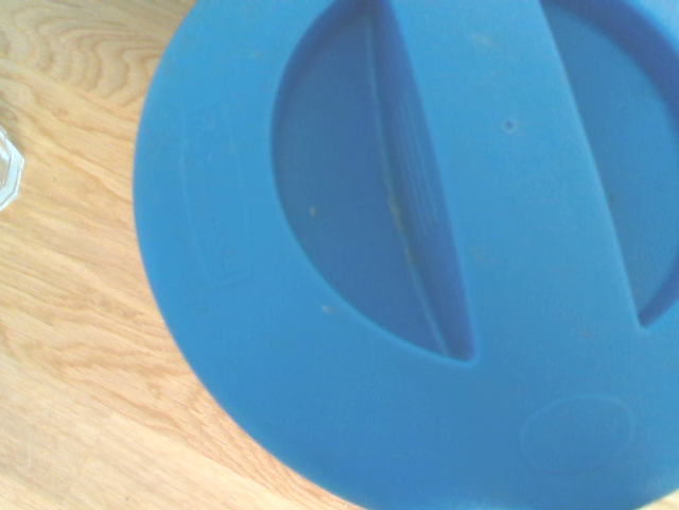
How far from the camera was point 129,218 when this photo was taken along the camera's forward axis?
0.365m

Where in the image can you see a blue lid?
(245, 320)

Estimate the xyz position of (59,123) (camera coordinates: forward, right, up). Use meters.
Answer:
(0.377, -0.163, 0.073)

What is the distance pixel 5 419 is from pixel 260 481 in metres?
0.135

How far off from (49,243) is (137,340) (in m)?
0.075

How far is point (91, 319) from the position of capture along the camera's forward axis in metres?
0.350

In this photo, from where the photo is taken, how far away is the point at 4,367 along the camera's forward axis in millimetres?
342

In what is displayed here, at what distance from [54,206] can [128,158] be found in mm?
49

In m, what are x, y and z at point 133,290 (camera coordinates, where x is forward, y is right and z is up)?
(0.354, -0.114, -0.023)

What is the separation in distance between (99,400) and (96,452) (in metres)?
0.026

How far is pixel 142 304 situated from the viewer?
352mm

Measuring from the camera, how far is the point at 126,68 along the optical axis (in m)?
0.388

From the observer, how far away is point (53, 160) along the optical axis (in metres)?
0.371

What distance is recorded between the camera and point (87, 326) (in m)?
0.348

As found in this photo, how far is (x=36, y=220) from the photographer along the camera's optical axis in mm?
362
